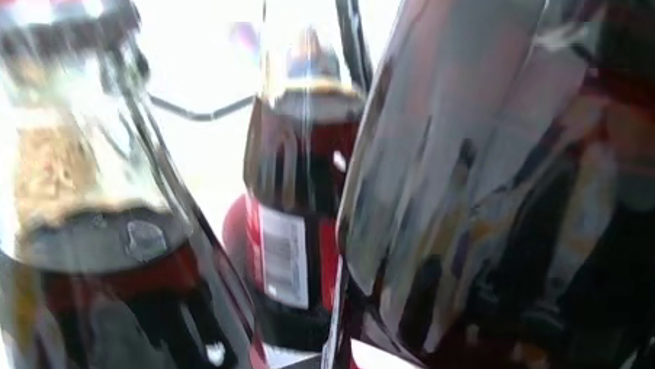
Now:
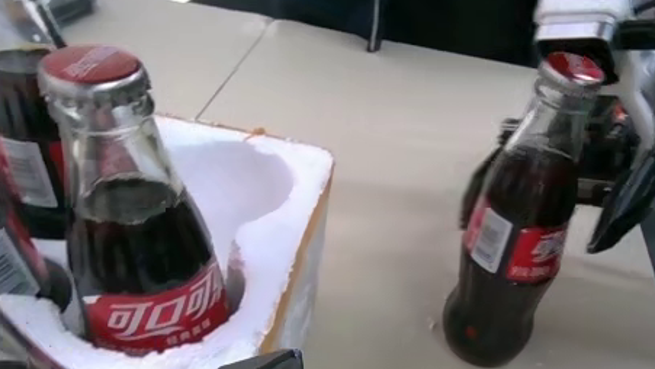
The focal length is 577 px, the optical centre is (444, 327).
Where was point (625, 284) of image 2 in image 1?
out of view
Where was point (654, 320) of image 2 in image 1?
out of view
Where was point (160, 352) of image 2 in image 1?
out of view
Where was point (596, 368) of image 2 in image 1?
out of view
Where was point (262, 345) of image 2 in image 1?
out of view
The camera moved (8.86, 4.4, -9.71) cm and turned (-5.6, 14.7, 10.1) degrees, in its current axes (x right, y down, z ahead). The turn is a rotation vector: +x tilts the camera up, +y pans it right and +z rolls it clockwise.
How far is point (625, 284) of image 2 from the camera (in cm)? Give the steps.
Same point in image 1: out of view, so can't triangulate
Depth by eye ≈ 43.3 cm
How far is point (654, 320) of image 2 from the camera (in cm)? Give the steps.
Same point in image 1: out of view, so can't triangulate
Depth by eye ≈ 41.1 cm
